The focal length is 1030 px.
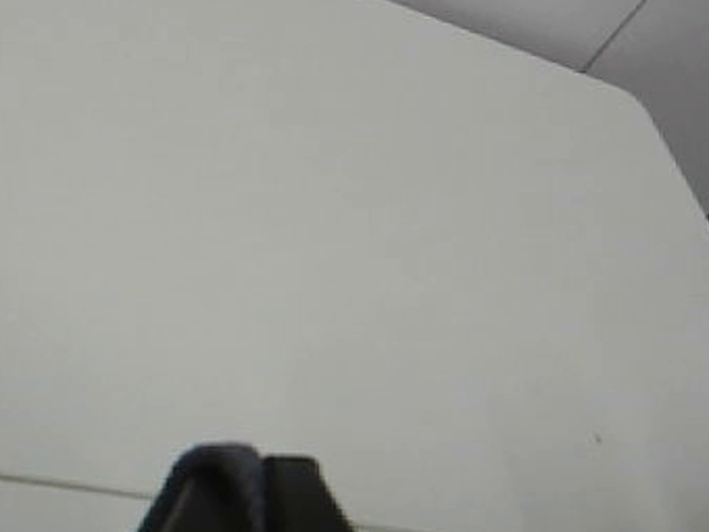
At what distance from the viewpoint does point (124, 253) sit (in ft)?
2.045

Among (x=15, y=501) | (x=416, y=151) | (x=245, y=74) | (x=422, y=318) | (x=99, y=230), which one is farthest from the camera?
(x=416, y=151)

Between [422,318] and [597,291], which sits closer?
[422,318]

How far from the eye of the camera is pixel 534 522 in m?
0.657

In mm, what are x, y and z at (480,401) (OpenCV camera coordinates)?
(84, 91, 705)

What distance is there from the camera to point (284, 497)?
105mm

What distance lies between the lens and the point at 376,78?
0.928 metres

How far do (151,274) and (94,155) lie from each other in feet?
0.334

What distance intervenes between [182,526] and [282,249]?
0.608 meters

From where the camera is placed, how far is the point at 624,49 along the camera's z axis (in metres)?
1.200

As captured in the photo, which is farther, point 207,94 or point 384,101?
point 384,101

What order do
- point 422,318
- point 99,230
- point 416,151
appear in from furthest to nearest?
1. point 416,151
2. point 422,318
3. point 99,230

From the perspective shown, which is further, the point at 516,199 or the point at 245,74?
the point at 516,199

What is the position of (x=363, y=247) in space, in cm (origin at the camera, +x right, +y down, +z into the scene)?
(0.7, -1.4, 75.1)

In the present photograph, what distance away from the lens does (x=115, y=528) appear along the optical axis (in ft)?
1.635

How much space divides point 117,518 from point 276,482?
421mm

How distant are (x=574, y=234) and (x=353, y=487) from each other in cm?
40.5

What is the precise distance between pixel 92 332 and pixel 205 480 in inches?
18.89

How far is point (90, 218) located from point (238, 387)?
0.468ft

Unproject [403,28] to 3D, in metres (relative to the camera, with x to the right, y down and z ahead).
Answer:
(0.047, -0.233, 1.019)

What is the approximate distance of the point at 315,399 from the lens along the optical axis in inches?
24.67

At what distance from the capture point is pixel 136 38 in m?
0.778

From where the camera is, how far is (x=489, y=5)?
1.098 m
